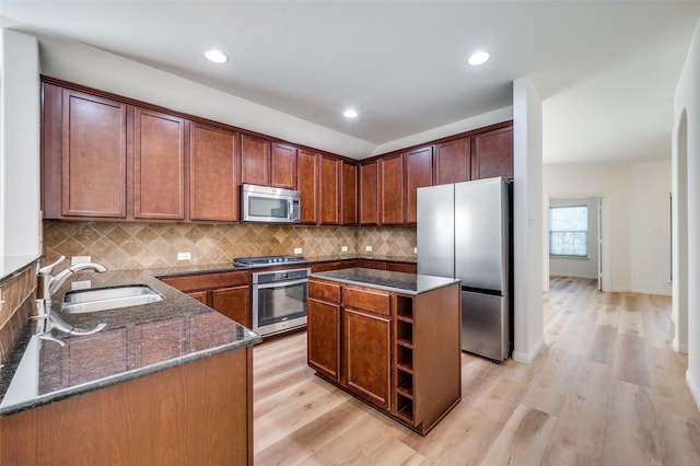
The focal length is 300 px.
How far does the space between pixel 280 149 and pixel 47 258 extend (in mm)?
2488

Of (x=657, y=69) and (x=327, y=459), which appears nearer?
(x=327, y=459)

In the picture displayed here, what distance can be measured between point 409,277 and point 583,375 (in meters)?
1.84

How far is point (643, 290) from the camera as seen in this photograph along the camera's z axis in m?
5.97

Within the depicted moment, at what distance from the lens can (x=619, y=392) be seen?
231 cm

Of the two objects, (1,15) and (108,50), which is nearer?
(1,15)

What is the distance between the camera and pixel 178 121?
2.99 metres

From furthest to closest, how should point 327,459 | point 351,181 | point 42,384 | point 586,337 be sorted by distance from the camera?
point 351,181 → point 586,337 → point 327,459 → point 42,384

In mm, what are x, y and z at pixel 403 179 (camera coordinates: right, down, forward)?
(753, -753, 4191)

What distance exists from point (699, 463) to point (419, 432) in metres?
1.49

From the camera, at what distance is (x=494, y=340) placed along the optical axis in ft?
9.26

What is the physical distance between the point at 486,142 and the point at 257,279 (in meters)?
2.97

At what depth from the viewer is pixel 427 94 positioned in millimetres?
3080

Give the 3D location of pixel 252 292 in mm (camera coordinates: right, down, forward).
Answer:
(-1068, 650, 3223)

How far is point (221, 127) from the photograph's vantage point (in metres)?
3.28

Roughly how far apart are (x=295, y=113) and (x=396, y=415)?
10.7ft

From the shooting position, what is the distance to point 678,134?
295 centimetres

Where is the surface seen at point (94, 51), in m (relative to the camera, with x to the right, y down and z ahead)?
(-2.00, -1.42, 2.31)

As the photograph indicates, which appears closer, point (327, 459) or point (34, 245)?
point (327, 459)

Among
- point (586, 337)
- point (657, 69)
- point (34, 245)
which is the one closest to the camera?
point (34, 245)

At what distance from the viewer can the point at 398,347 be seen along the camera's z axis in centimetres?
189

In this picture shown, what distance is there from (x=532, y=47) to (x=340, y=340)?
2.71 meters

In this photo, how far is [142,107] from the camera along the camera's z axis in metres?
2.79
